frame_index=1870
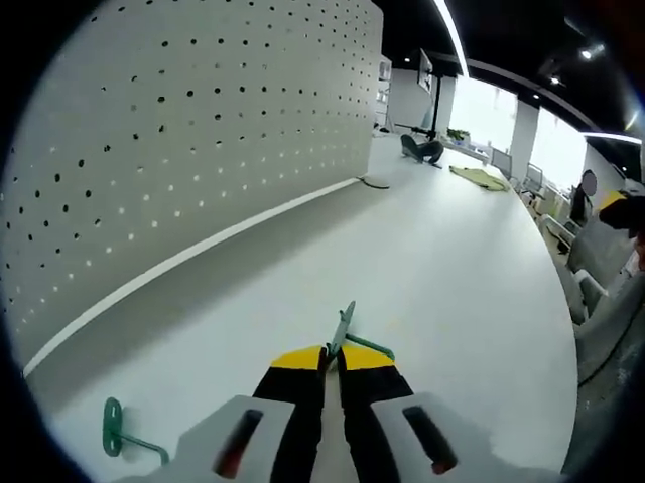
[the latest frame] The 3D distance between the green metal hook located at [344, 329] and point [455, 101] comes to 6.027 meters.
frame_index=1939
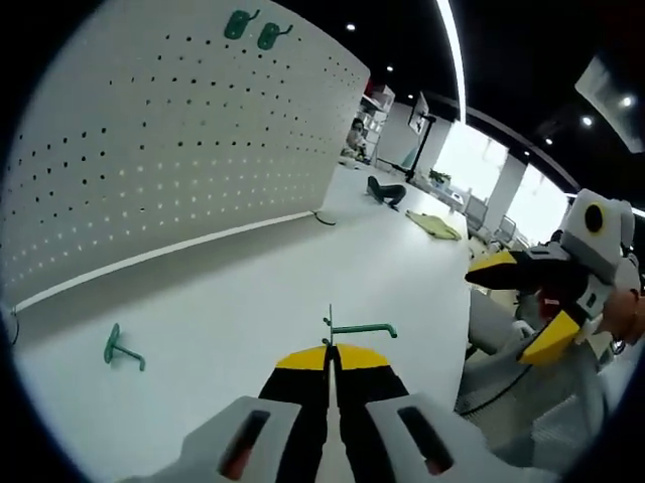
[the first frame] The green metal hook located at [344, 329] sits 0.125 meters from the camera.
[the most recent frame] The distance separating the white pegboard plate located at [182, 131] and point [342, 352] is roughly 0.267 meters.
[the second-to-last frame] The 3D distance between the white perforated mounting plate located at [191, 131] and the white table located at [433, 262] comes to 0.263 meters.
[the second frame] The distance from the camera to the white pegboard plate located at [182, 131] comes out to 0.178 meters.
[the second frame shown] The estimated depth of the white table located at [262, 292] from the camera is 0.257 meters.
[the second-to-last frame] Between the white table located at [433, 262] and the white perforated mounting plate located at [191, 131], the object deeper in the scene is the white table.
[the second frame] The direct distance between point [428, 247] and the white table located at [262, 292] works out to 0.514 meters.
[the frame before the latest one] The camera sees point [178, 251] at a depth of 0.171 meters.
